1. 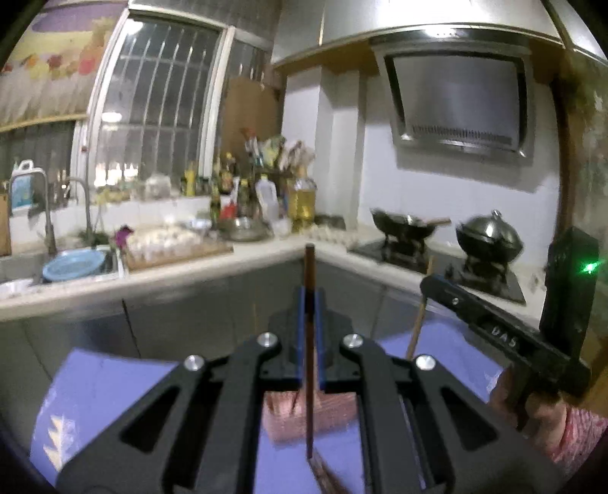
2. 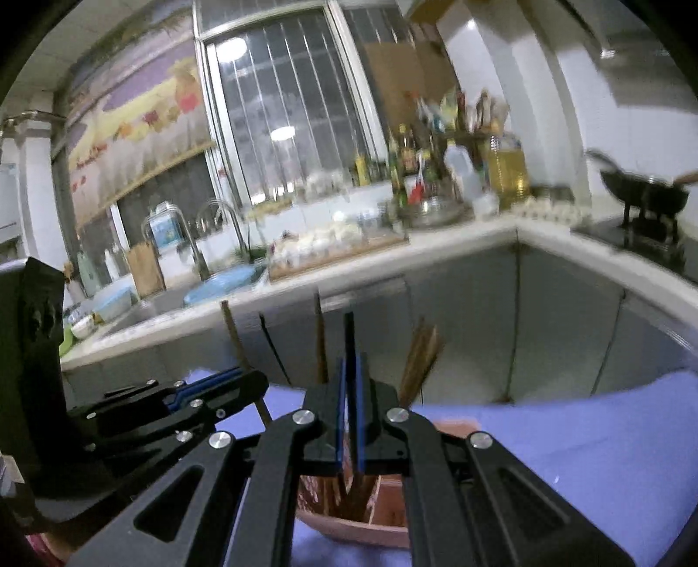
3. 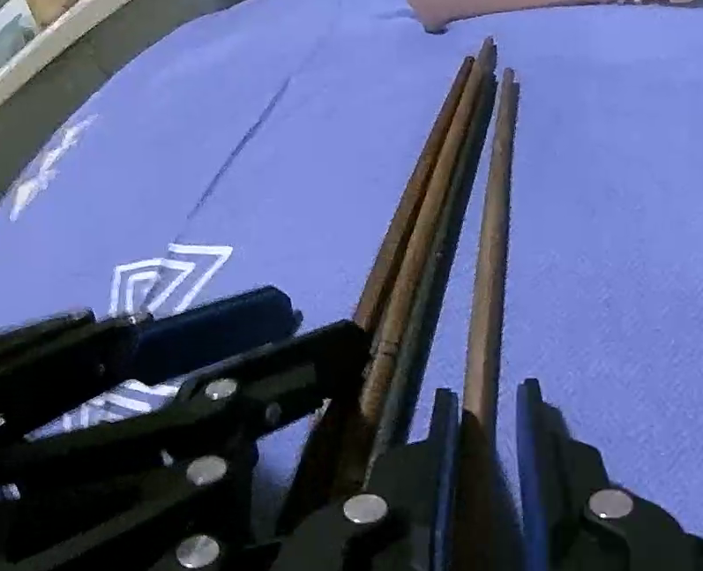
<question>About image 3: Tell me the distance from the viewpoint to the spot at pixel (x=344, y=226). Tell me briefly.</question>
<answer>Seen from the camera, the spot at pixel (x=344, y=226) lies at a depth of 0.198 metres.</answer>
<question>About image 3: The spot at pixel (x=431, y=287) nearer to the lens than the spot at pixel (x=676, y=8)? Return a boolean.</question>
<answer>true</answer>
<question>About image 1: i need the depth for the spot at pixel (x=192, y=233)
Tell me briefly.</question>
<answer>The spot at pixel (x=192, y=233) has a depth from the camera of 0.762 metres.</answer>
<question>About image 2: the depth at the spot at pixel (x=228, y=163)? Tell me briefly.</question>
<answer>The estimated depth of the spot at pixel (x=228, y=163) from the camera is 1.053 metres.</answer>
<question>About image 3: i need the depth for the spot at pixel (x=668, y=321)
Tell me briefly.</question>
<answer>The distance from the camera to the spot at pixel (x=668, y=321) is 0.118 metres.</answer>
